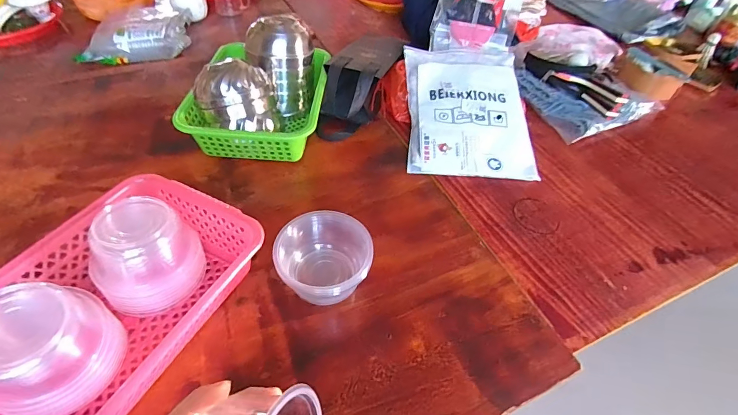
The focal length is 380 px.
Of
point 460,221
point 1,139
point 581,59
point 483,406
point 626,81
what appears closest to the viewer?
point 483,406

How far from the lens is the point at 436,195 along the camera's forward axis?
61.0 centimetres

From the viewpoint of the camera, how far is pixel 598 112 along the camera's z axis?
753 mm

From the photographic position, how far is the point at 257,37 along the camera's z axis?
66.2cm

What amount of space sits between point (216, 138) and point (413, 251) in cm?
35.4

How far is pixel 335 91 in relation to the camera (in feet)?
2.221

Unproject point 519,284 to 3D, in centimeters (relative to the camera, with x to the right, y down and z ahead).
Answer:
(20.4, 10.3, 51.1)

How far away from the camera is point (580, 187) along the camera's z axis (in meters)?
0.648

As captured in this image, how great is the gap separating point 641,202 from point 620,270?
167 millimetres

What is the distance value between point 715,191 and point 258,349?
834 mm

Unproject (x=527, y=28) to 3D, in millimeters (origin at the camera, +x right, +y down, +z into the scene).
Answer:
(426, -479, 1014)

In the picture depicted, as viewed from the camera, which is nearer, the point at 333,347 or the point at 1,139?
the point at 333,347

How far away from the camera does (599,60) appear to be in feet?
3.127

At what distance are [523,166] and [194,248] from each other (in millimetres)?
537

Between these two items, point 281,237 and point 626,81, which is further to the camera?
point 626,81

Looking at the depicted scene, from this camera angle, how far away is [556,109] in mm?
782

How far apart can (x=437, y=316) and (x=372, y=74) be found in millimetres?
434

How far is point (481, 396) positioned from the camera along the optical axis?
411mm

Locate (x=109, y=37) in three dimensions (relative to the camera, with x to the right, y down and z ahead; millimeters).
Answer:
(-587, -384, 855)

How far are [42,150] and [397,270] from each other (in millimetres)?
633

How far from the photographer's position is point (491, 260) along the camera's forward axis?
53.7 cm

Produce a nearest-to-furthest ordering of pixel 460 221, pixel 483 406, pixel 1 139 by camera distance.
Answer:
pixel 483 406 < pixel 460 221 < pixel 1 139

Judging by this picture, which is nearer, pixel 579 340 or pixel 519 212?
pixel 579 340
